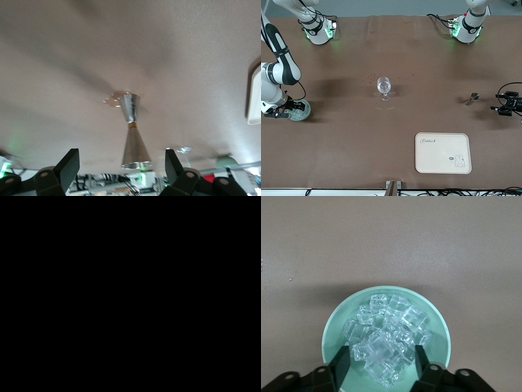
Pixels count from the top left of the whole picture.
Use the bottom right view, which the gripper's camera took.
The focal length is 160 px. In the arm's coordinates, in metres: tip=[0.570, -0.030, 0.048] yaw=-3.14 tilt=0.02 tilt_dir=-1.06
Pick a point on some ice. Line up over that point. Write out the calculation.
Ice: pixel (385, 337)
Spot straight below the gripper: (383, 343)
Gap right in the picture: about 0.003 m
Gap up in the picture: about 0.008 m
Picture right, in the arm's axes = (cos(yaw), sin(yaw)) = (cos(-3.14), sin(-3.14)) = (-1.000, -0.002)
Picture up, in the arm's axes = (-sin(yaw), cos(yaw)) = (0.002, -1.000)
Move = gap right * picture right + gap up * picture up = 0.003 * (-1.000, -0.002) + 0.008 * (0.002, -1.000) = (-0.003, -0.008) m
Target = tip + move = (0.570, -0.030) + (-0.003, -0.008) = (0.567, -0.038) m
Length of the move = sqrt((-0.003)^2 + (-0.008)^2) = 0.009 m
Lined up before moving (within 0.02 m)? 0.009 < 0.02, so yes
